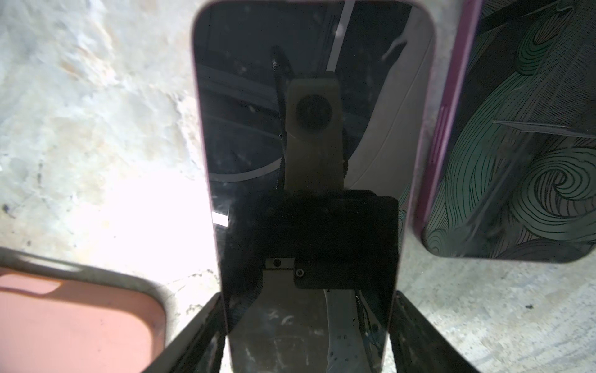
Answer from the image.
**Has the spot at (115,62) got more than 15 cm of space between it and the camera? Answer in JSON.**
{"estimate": false}

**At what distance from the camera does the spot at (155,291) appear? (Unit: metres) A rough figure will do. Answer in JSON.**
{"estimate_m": 0.09}

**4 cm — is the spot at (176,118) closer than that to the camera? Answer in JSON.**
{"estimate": false}

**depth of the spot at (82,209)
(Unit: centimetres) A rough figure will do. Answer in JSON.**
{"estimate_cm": 8}

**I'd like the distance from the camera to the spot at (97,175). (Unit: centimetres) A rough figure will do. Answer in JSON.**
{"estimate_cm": 8}

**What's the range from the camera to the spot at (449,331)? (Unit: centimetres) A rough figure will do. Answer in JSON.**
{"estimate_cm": 10}

